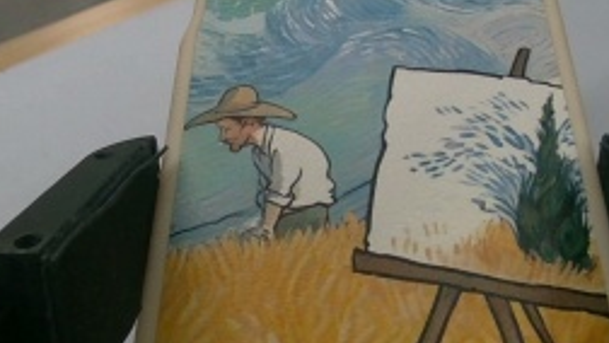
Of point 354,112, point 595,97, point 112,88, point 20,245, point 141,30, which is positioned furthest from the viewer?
point 141,30

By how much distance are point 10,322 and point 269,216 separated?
0.04m

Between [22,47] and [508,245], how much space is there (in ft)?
1.51

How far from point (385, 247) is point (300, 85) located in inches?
1.24

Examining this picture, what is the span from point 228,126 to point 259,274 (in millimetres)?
26

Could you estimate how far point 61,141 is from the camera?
0.30 meters

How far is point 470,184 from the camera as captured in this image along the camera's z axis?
0.274ft

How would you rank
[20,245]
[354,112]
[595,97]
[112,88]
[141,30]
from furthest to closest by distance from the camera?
1. [141,30]
2. [112,88]
3. [595,97]
4. [354,112]
5. [20,245]

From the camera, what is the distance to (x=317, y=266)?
8.1 centimetres

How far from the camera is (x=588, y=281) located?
78mm

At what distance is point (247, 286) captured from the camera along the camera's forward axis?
81mm

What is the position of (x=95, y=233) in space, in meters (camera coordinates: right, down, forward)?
(-0.027, 0.008, 0.070)

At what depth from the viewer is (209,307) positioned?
8.1 centimetres

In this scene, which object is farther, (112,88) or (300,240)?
(112,88)

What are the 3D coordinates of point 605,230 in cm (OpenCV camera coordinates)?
(4.7, 0.9, 8.0)

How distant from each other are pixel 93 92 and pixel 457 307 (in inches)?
12.23

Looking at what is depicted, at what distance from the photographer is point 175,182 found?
0.09 m

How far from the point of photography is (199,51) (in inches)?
3.77

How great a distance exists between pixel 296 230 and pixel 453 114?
0.03 metres

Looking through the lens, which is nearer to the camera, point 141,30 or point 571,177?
point 571,177

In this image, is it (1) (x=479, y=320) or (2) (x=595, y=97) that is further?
(2) (x=595, y=97)

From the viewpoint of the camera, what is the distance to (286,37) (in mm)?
95

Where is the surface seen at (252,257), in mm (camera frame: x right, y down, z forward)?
(-8, 13, 83)
